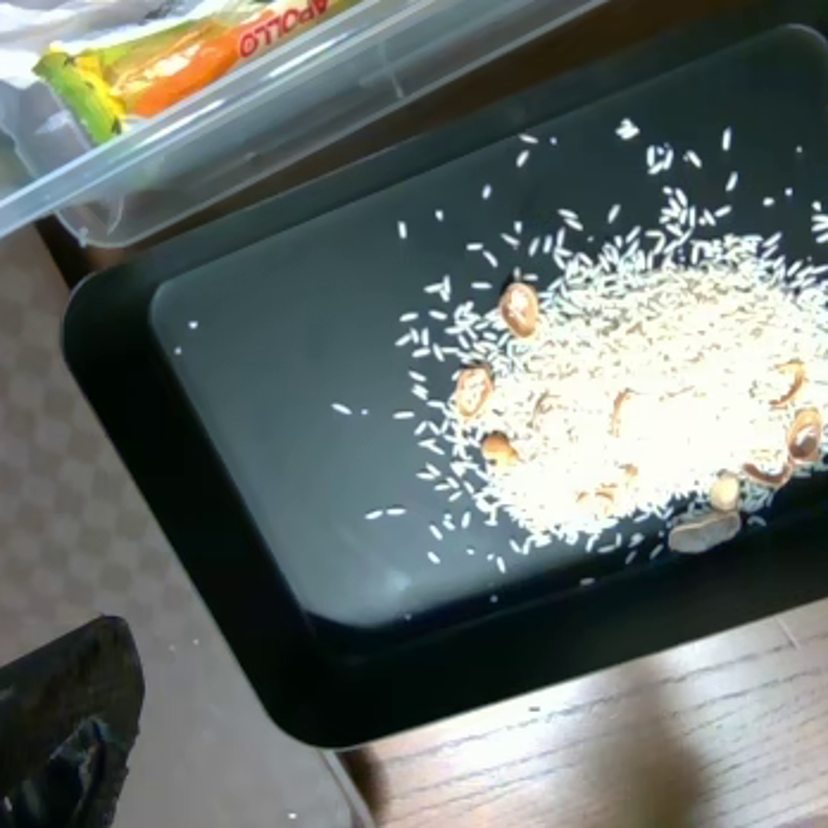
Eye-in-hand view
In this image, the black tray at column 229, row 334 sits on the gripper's left.
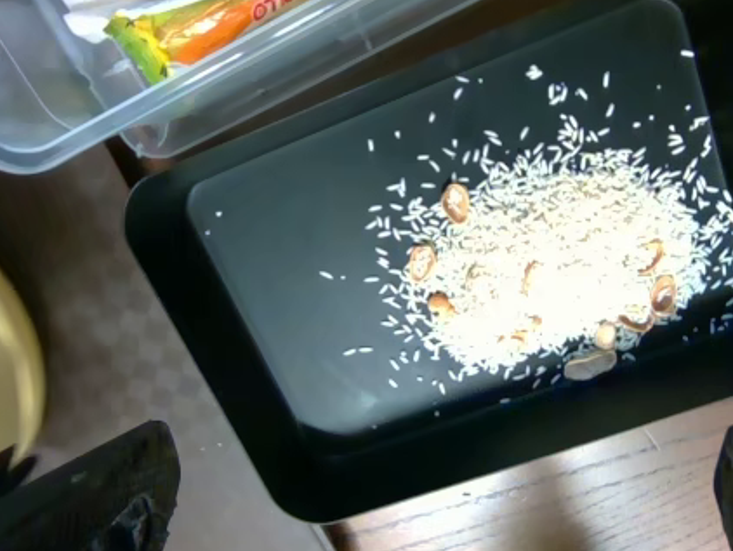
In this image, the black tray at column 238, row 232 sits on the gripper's left.
